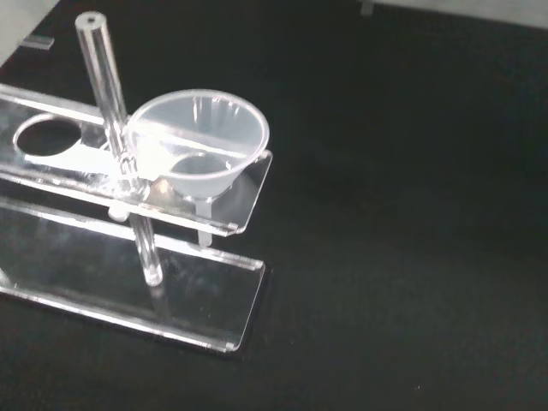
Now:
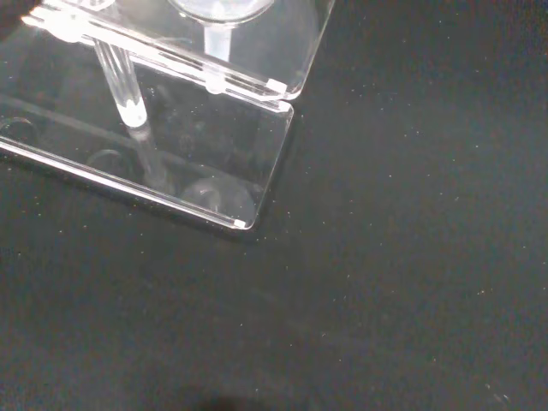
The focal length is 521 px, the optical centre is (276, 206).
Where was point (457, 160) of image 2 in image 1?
[387, 291]
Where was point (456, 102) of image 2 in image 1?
[381, 252]
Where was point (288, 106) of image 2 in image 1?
[261, 264]
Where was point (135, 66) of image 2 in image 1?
[157, 247]
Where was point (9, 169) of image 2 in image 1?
[65, 322]
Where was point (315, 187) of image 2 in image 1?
[284, 317]
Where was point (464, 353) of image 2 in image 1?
out of view
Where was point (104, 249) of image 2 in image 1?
[131, 374]
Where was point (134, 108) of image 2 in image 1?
[154, 270]
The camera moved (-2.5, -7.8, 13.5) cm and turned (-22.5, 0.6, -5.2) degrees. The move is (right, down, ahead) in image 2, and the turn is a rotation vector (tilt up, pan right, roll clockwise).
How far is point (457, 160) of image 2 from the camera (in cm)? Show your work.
Same point in image 1: (387, 291)
Lens distortion: small
Corrected for the turn = (387, 291) rotated by (22.5, -0.6, 5.2) degrees = (384, 94)
Disparity in x = 384 − 457 = -73 px
Pixels from centre = 384 − 276 = 108 px
Depth = (focal length × move right − pixels from centre × move ahead) / disparity = (521 × (-2.5) − 108 × 13.5) / (-73) = (-1302.5 − 1458) / (-73) = -2760.5 / (-73) = 37.8 cm
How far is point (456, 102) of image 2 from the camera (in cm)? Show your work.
Same point in image 1: (381, 252)
Lens distortion: small
Corrected for the turn = (381, 252) rotated by (22.5, -0.6, 5.2) degrees = (384, 52)
Disparity in x = 384 − 456 = -72 px
Pixels from centre = 384 − 276 = 108 px
Depth = (focal length × move right − pixels from centre × move ahead) / disparity = (521 × (-2.5) − 108 × 13.5) / (-72) = (-1302.5 − 1458) / (-72) = -2760.5 / (-72) = 38.3 cm
